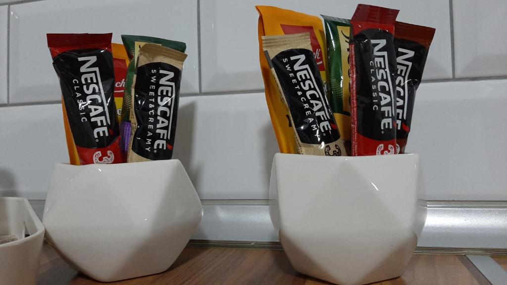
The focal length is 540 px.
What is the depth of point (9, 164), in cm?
56.8
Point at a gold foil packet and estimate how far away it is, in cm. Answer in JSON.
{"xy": [303, 94], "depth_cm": 38.3}
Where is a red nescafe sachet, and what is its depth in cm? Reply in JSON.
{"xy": [373, 81], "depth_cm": 36.7}
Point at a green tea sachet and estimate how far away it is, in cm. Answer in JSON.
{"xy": [339, 72], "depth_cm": 40.7}
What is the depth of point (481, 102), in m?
0.468
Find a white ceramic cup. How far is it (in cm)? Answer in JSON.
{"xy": [121, 217], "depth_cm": 37.2}
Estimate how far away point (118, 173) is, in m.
0.379
